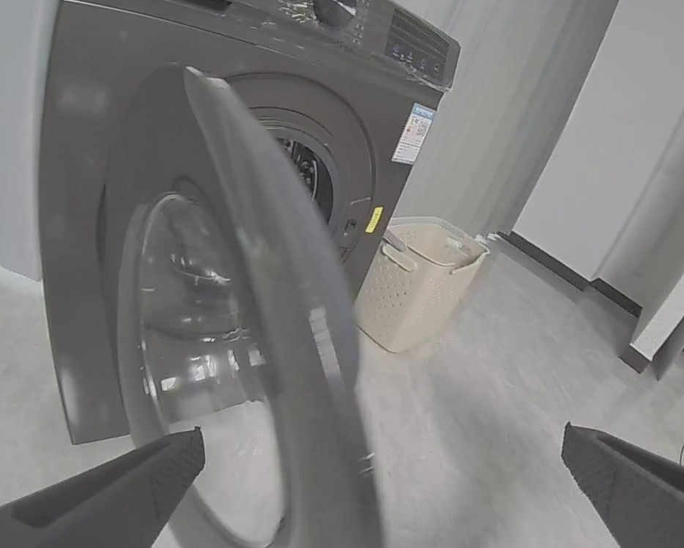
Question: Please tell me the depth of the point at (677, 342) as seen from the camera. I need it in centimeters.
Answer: Around 151.9 centimeters

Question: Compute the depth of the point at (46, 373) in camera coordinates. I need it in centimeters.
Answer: Around 70.2 centimeters

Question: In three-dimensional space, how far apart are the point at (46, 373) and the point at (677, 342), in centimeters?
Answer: Around 248.0 centimeters

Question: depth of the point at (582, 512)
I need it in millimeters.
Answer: Around 819 millimeters

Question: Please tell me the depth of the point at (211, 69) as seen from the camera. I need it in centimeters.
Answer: Around 38.6 centimeters

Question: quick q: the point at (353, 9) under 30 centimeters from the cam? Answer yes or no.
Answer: No

